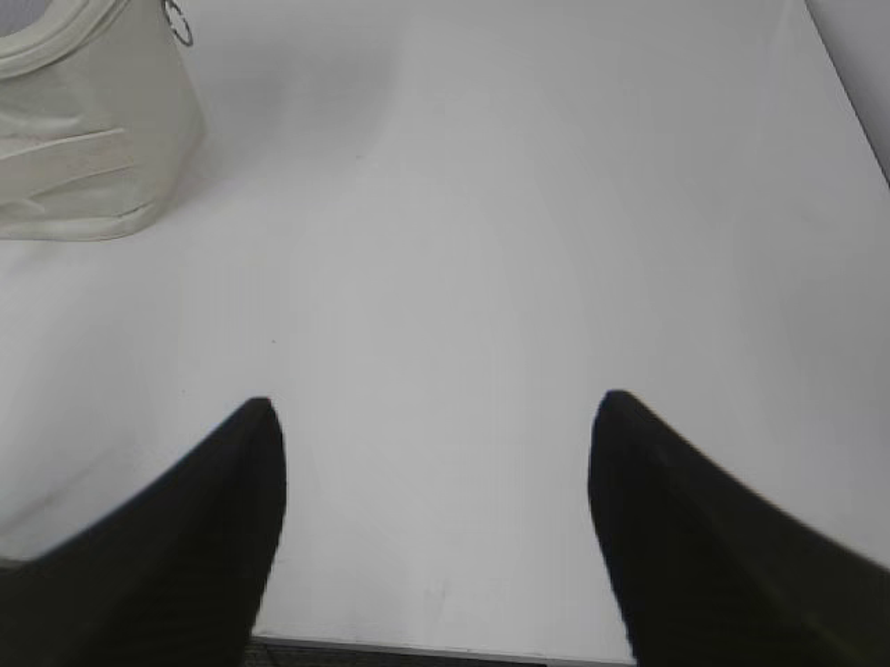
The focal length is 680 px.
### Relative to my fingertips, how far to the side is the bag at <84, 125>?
Roughly 17.9 cm left.

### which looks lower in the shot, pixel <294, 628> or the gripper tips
In the shot, pixel <294, 628> appears lower than the gripper tips.

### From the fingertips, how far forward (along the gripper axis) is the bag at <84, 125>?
Roughly 26.7 cm.

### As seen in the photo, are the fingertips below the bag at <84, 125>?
Yes.

